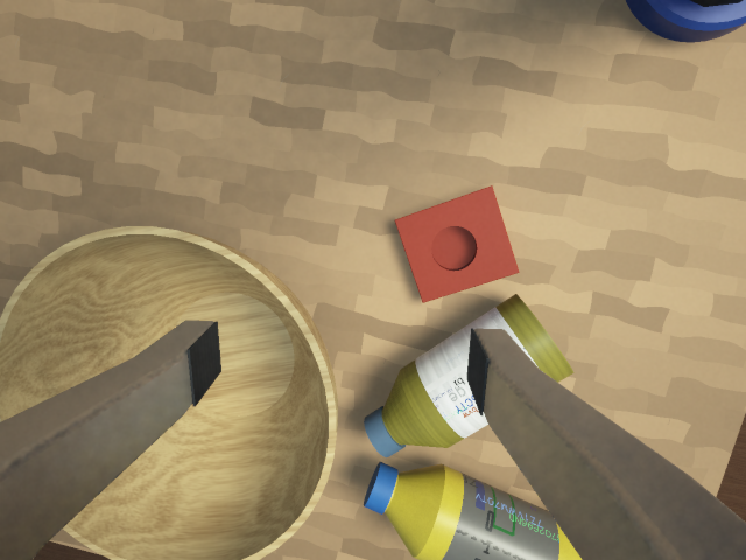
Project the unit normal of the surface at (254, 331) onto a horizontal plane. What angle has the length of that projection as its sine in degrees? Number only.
0
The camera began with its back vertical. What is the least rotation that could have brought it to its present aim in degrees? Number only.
79
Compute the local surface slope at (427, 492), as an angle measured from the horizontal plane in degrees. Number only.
60
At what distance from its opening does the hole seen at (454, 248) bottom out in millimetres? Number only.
9
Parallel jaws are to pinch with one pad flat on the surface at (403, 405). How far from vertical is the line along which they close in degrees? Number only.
47
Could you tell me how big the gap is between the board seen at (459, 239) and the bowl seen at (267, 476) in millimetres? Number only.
74
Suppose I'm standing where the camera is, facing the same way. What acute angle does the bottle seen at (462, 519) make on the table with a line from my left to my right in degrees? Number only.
22
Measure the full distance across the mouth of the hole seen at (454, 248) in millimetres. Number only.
29
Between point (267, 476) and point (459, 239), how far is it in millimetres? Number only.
202
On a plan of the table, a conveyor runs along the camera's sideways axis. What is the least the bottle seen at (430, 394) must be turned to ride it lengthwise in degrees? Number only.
36
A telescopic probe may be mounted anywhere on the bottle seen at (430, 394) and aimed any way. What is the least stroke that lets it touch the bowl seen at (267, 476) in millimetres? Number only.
29
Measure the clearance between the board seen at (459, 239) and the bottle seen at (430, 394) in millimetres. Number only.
13
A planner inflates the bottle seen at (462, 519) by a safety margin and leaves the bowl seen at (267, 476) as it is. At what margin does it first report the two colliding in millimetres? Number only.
46
